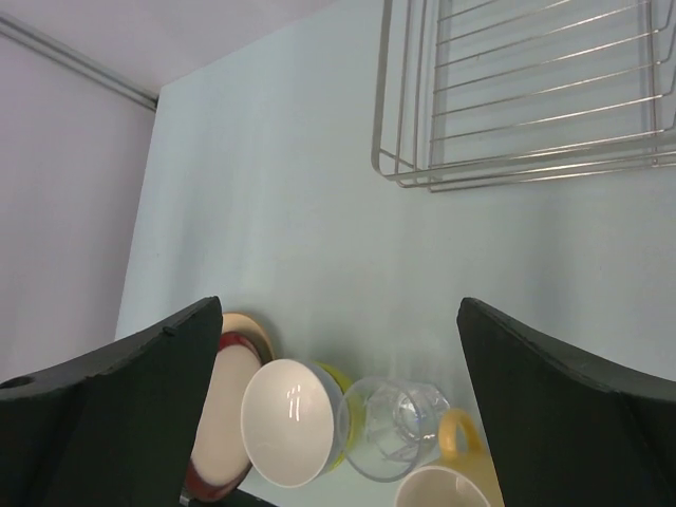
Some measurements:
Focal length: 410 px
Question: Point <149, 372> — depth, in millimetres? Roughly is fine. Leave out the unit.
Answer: 94

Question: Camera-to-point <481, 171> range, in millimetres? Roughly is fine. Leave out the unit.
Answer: 427

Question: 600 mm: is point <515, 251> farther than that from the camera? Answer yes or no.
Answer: no

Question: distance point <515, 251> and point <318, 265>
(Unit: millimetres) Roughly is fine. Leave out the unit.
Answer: 241

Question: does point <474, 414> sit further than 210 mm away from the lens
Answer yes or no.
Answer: yes

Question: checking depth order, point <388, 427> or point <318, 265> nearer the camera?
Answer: point <388, 427>

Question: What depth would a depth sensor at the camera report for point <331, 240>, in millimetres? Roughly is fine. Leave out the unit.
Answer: 526

